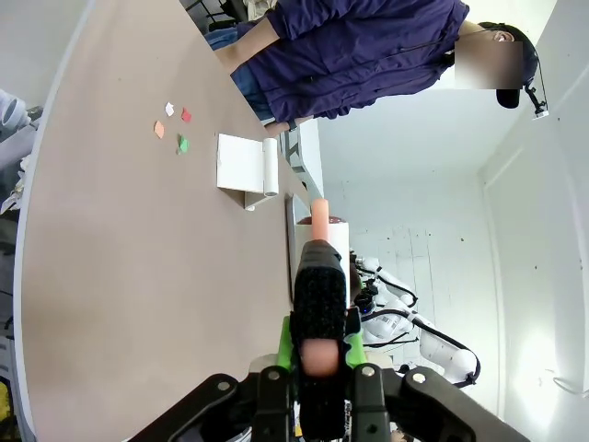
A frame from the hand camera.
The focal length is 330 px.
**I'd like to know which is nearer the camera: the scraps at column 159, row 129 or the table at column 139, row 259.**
The table.

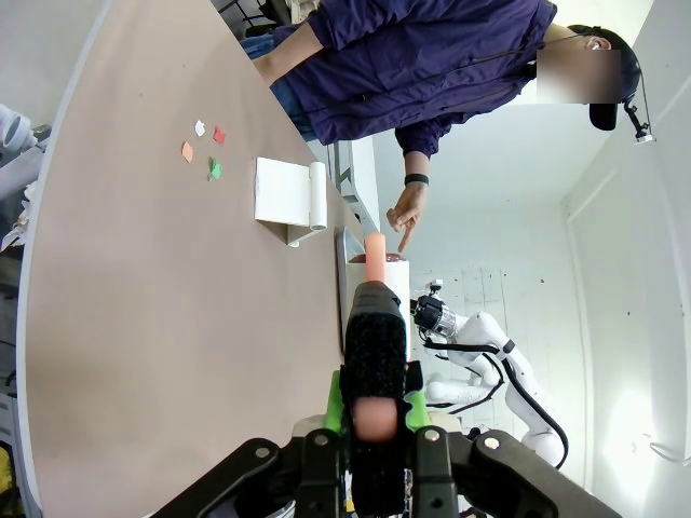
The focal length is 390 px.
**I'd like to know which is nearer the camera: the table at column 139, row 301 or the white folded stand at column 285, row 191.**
The table.

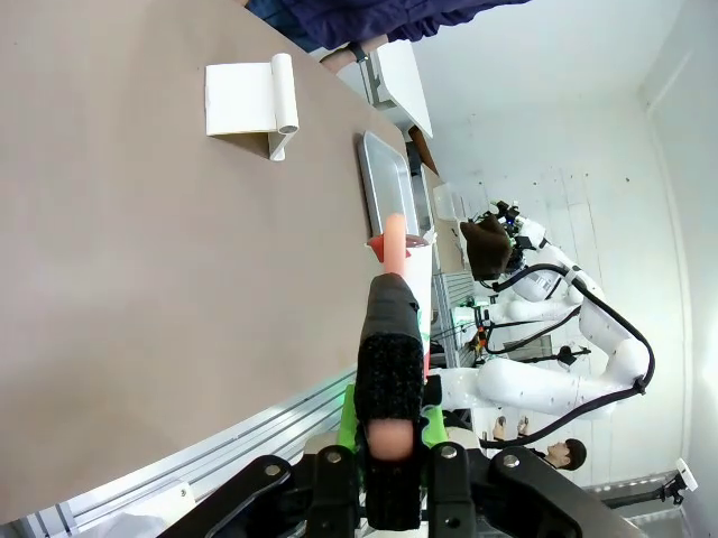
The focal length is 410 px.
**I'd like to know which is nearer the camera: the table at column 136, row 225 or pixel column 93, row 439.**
Pixel column 93, row 439.

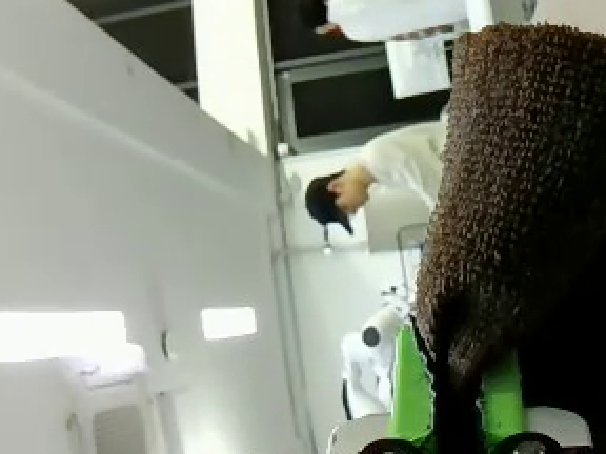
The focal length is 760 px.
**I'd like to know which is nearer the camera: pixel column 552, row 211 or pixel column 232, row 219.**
Pixel column 552, row 211.

